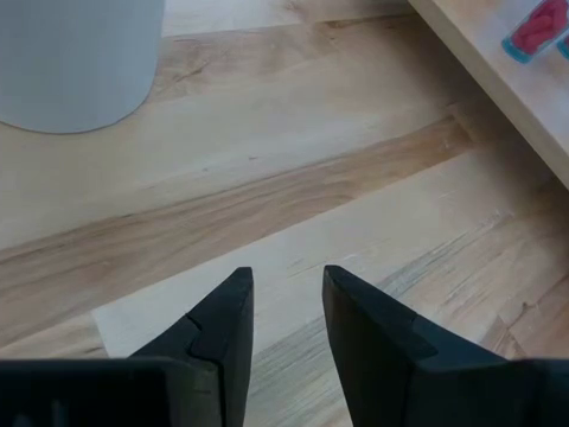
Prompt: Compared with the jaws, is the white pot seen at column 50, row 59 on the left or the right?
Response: The answer is left.

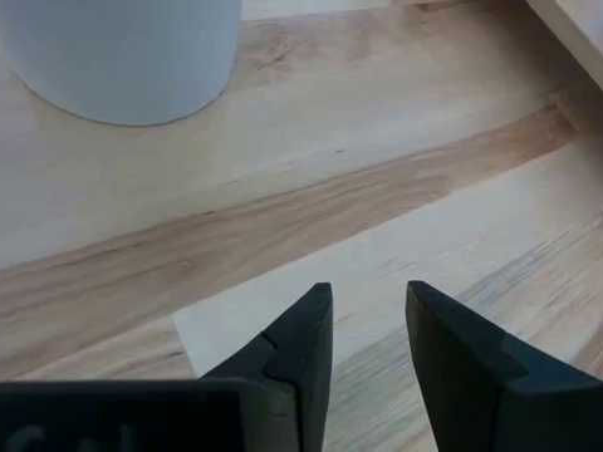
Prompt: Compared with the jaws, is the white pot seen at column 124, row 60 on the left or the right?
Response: The answer is left.

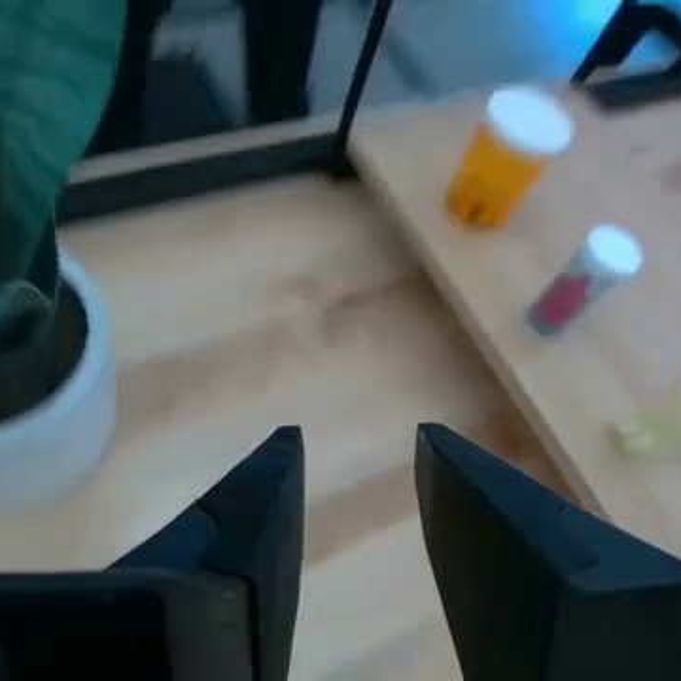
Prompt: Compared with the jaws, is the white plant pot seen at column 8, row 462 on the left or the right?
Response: The answer is left.

